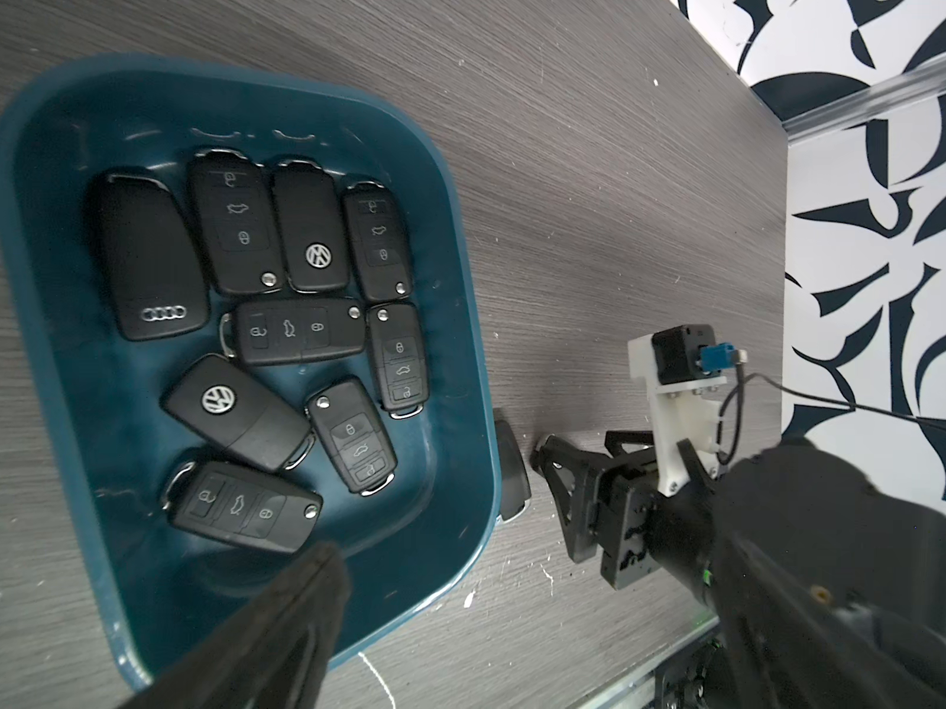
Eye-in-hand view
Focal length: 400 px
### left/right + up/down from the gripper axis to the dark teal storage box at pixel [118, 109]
Move the gripper 155 mm to the left and 94 mm up.

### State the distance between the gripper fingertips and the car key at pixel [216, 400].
174 mm, roughly.

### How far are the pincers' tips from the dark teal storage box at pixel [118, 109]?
The gap is 212 mm.

